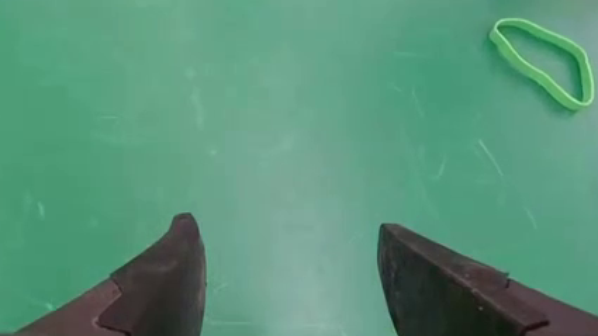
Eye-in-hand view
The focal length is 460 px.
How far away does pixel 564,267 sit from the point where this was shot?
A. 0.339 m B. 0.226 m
B
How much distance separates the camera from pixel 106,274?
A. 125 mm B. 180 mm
B
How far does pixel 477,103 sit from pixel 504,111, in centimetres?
1.5 cm.
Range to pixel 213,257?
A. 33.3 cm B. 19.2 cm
B
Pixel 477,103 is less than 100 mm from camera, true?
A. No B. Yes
A
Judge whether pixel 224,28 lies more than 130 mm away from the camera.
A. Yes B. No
A
